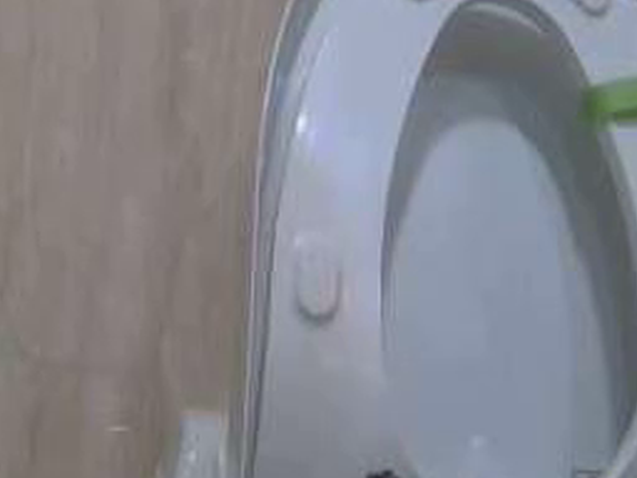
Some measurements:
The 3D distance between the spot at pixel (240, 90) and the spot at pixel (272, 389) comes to 41.1 cm.
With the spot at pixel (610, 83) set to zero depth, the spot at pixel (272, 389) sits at -9.7 cm.
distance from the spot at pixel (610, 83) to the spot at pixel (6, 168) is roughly 58.3 cm
